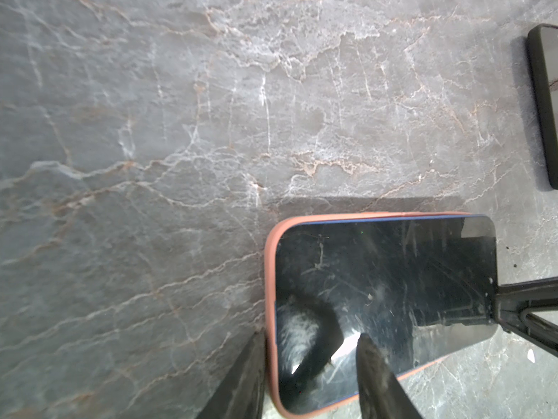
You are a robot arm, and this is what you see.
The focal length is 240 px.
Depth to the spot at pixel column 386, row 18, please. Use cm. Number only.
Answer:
13.8
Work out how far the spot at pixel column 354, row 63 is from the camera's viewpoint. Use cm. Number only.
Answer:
12.7
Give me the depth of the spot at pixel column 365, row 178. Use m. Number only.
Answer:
0.125
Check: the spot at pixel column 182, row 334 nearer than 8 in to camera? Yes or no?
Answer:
Yes
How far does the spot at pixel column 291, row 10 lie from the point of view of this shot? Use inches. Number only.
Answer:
4.5
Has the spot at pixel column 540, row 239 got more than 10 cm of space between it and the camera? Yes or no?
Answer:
Yes
